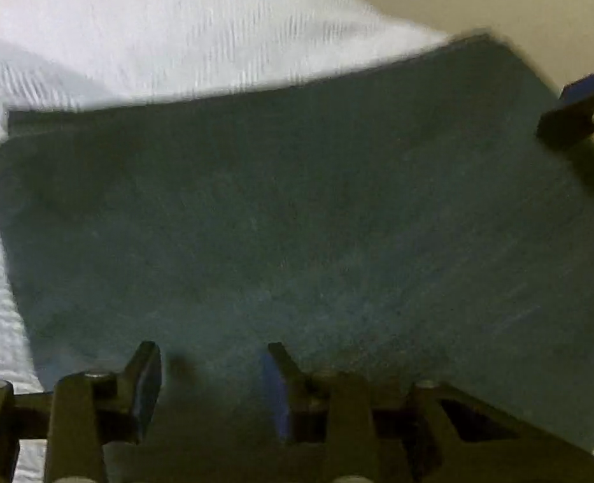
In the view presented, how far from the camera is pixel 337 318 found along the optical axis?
0.645 feet

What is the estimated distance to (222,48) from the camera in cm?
30.6

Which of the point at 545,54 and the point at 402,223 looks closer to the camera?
the point at 402,223

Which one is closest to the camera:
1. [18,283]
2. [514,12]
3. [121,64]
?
[18,283]

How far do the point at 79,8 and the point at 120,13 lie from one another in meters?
0.042

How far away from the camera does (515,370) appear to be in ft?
0.625

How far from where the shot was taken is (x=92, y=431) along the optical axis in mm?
75

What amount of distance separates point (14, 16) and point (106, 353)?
1.079 ft

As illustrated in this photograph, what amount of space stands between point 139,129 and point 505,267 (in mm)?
201

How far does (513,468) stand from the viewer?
0.066 meters

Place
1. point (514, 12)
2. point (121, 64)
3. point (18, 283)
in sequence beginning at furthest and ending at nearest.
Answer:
point (514, 12) > point (121, 64) > point (18, 283)

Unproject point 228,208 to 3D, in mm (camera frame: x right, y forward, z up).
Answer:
(-32, 220, 16)

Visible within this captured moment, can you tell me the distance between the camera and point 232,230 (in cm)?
21.4

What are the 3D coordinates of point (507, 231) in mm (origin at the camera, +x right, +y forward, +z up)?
(111, 233, 6)

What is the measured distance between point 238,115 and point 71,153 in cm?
9.1

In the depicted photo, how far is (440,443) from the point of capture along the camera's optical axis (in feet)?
0.247

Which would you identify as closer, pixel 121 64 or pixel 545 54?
pixel 121 64

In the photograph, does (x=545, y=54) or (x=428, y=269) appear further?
(x=545, y=54)

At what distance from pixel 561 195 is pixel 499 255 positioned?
0.067 m

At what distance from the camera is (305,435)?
99mm

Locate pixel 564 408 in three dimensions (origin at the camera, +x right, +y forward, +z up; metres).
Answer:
(0.126, 0.183, -0.074)

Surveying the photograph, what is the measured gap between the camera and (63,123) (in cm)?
23.6

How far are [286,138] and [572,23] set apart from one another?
1.018 metres
